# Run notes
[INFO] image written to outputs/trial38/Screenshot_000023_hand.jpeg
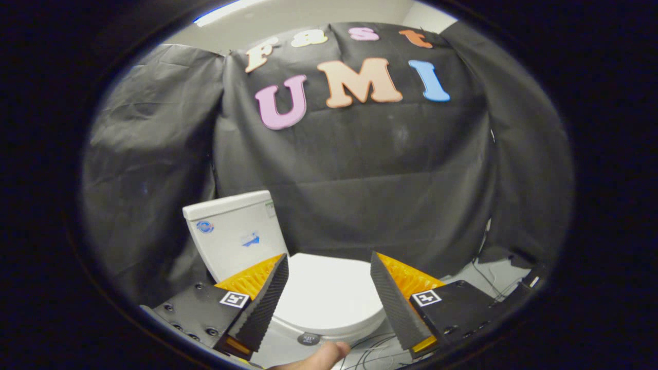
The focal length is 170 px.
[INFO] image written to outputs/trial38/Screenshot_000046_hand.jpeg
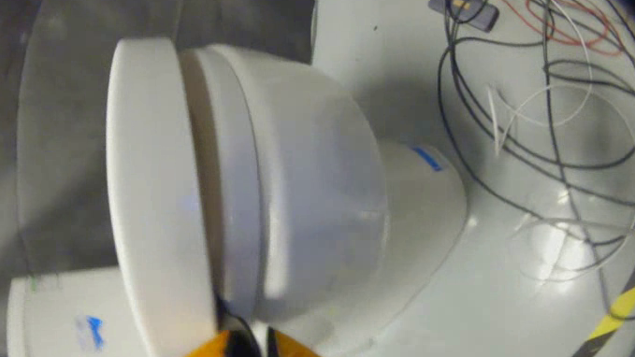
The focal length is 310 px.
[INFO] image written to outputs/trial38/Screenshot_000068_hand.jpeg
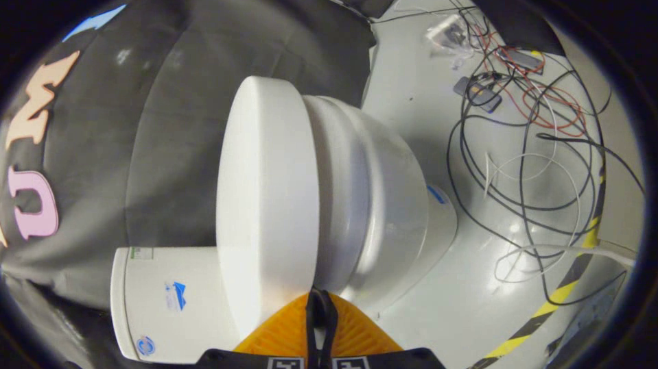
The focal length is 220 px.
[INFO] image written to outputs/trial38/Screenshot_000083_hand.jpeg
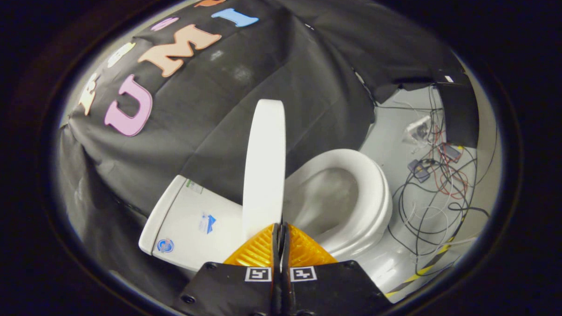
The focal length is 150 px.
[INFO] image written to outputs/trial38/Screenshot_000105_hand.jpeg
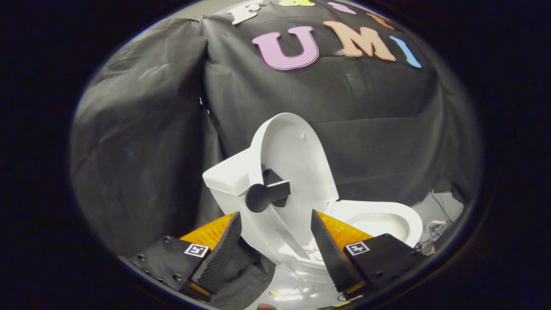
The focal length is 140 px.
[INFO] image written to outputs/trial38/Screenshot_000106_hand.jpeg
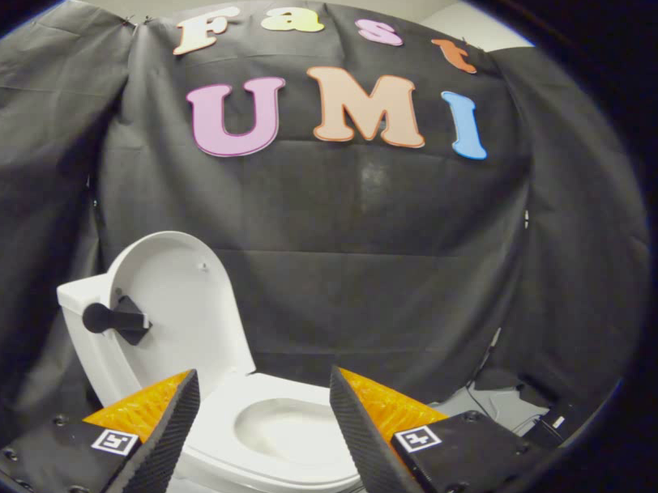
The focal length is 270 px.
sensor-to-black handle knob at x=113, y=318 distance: 26.1cm
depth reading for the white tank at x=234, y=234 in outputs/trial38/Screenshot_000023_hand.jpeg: 45.0cm
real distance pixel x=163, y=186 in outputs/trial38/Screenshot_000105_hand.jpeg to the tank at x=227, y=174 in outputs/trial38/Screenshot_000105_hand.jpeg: 27.5cm
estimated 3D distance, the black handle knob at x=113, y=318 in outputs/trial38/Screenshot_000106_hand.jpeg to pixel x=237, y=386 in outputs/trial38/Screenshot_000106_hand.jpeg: 38.1cm
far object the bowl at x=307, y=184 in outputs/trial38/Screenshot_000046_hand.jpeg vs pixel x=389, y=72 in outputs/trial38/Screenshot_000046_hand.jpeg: pixel x=389, y=72 in outputs/trial38/Screenshot_000046_hand.jpeg
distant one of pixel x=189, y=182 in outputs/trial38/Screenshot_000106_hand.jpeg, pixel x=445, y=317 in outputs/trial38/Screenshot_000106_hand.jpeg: pixel x=445, y=317 in outputs/trial38/Screenshot_000106_hand.jpeg
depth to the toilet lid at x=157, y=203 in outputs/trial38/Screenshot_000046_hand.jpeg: 10.9cm
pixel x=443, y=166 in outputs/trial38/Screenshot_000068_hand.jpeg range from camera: 46.1cm
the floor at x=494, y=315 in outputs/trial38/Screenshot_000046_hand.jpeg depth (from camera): 33.9cm
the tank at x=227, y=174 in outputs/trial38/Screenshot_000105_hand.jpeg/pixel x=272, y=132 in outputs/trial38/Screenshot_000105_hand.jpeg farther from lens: pixel x=272, y=132 in outputs/trial38/Screenshot_000105_hand.jpeg
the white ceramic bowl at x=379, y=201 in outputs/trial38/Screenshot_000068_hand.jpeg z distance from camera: 14.7cm
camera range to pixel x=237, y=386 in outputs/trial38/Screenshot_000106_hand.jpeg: 51.5cm
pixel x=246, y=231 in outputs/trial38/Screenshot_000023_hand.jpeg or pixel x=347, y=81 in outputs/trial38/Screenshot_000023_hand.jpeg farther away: pixel x=347, y=81 in outputs/trial38/Screenshot_000023_hand.jpeg
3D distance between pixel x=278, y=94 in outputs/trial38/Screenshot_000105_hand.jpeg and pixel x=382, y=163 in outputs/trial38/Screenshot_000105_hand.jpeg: 64.9cm
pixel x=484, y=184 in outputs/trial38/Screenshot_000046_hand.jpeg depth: 38.1cm
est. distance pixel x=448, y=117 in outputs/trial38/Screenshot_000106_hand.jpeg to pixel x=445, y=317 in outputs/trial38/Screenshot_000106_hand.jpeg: 76.7cm
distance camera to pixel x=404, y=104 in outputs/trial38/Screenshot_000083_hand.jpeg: 71.6cm
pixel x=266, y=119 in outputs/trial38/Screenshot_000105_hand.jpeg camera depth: 61.2cm
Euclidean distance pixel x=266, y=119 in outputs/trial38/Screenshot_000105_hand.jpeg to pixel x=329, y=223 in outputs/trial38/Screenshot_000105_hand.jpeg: 58.1cm
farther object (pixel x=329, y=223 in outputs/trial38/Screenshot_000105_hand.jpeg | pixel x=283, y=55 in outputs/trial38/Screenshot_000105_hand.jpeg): pixel x=283, y=55 in outputs/trial38/Screenshot_000105_hand.jpeg
